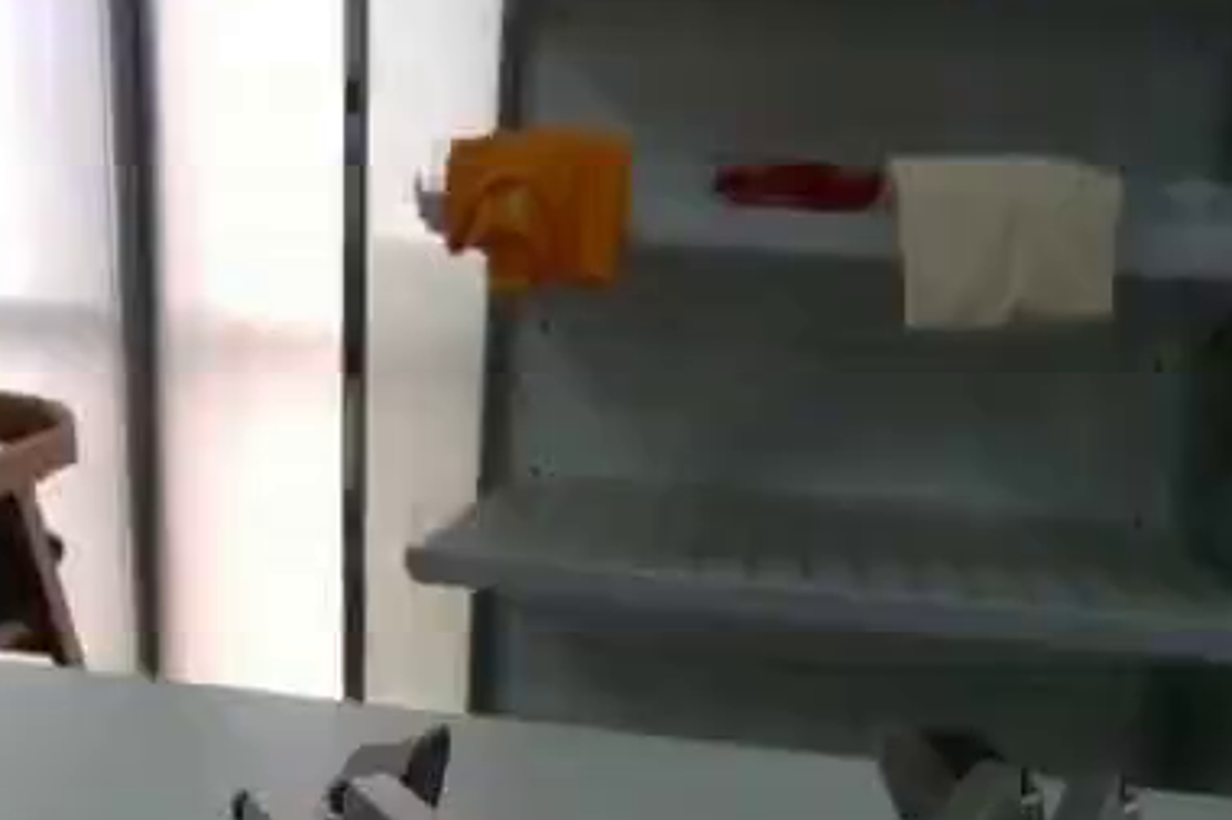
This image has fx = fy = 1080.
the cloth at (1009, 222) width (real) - 8 in.
